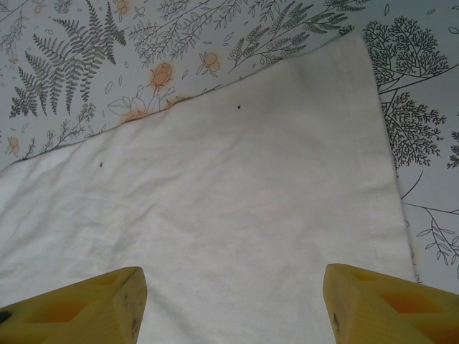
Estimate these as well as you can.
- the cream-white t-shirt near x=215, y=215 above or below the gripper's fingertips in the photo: Above
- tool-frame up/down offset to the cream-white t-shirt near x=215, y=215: Down: 4.9 cm
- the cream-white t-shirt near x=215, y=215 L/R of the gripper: Left
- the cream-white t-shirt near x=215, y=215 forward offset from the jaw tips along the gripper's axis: 11.1 cm
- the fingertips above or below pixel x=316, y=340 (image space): Above
